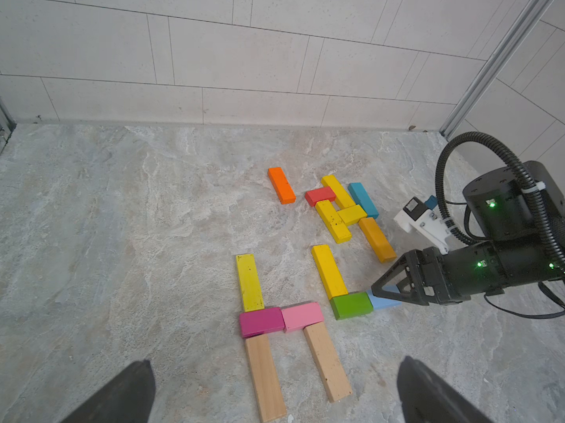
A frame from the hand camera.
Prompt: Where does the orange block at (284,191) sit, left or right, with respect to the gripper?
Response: right

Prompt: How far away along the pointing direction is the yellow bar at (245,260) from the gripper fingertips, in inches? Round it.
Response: 11 in

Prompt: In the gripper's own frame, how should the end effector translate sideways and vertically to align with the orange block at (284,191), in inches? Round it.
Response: right 1 in / down 4 in

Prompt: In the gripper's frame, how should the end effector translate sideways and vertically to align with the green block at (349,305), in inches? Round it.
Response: right 4 in / down 8 in

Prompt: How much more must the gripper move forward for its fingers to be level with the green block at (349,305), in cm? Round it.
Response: 24 cm

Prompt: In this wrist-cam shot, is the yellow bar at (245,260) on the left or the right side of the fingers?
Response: left

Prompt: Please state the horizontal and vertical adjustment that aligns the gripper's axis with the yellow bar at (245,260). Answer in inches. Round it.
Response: left 2 in / down 6 in

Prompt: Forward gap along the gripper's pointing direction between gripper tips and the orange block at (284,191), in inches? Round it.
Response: 17 in

